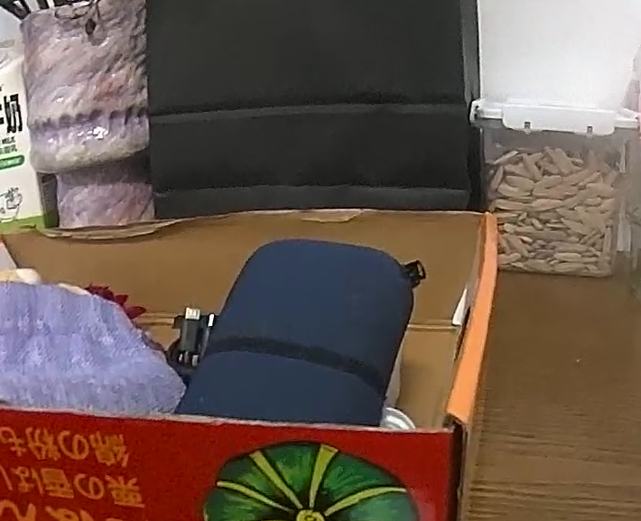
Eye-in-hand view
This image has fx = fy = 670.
What's the additional depth of the spot at column 185, row 4 compared with the spot at column 217, row 237 (mm)? -> 108
whether the spot at column 183, row 39 is farther from the viewer than the spot at column 575, row 392 -> Yep.
200 mm: is the spot at column 508, row 125 farther than that from the camera? -> Yep.
